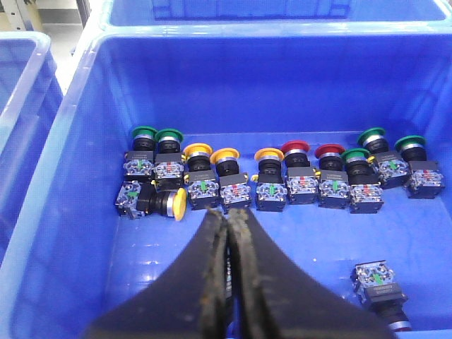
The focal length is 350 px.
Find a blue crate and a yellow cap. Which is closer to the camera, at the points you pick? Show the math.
Blue crate: at (30, 92), depth: about 32.7 cm
Yellow cap: at (222, 153), depth: about 43.6 cm
Depths: 32.7 < 43.6
Answer: blue crate
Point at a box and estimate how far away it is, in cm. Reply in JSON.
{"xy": [176, 14], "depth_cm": 64.2}
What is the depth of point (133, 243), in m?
0.390
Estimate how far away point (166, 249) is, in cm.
38.7
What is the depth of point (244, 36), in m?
0.380
